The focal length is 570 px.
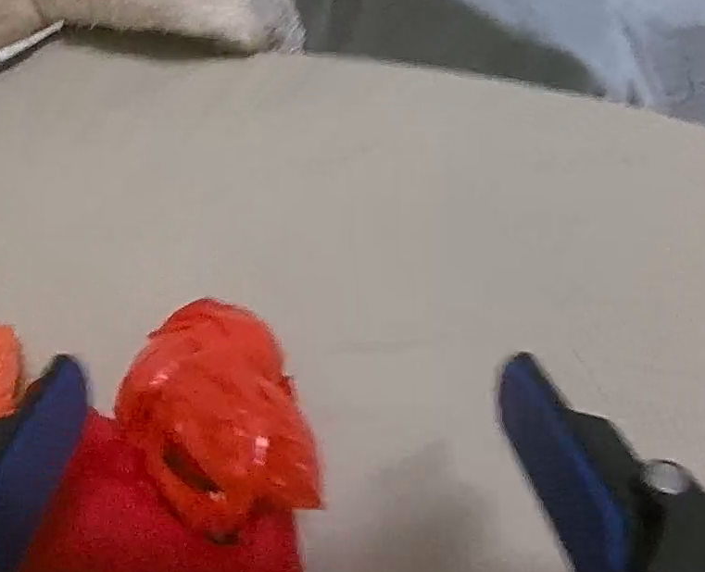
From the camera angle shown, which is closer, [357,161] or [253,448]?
[253,448]

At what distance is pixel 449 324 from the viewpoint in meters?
0.198

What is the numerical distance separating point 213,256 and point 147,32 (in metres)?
0.238

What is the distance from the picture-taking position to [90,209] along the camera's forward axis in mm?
249

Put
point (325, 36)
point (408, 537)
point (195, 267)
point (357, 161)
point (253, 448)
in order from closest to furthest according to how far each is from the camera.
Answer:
point (253, 448)
point (408, 537)
point (195, 267)
point (357, 161)
point (325, 36)

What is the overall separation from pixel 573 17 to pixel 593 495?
500 mm

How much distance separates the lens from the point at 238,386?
130mm

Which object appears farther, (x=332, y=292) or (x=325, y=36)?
(x=325, y=36)

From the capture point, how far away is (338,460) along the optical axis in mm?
169

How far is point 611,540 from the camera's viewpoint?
2.82 inches

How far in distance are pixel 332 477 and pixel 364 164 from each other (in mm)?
144

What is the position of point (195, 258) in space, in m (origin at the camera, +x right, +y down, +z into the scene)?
(-0.064, -0.011, 0.226)

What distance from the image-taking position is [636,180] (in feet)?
0.757

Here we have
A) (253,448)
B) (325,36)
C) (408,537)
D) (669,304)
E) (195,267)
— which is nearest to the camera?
(253,448)

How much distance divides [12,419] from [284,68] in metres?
0.277

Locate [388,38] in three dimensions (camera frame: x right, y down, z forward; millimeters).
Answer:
(54, -334, 722)

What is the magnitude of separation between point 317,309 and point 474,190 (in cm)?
8.8

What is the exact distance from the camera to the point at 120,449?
0.131 meters

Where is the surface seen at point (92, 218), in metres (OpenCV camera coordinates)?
(-0.121, -0.030, 0.245)

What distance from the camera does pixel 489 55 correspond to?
535mm

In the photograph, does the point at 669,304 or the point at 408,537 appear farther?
the point at 669,304

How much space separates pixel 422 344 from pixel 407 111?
0.446 ft

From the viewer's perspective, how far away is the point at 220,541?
121mm
